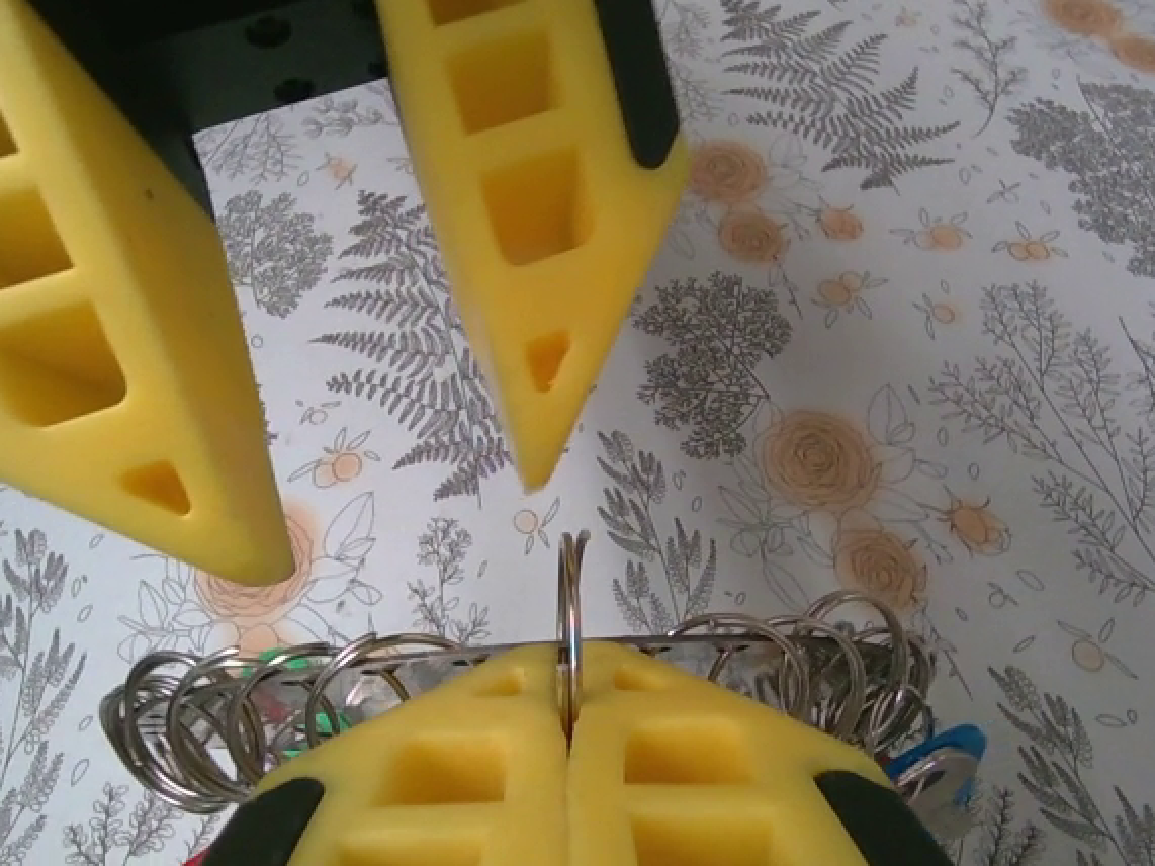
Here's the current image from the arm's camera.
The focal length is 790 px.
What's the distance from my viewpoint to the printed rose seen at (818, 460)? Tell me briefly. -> About 28 cm.
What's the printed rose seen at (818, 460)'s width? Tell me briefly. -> Around 4 cm across.
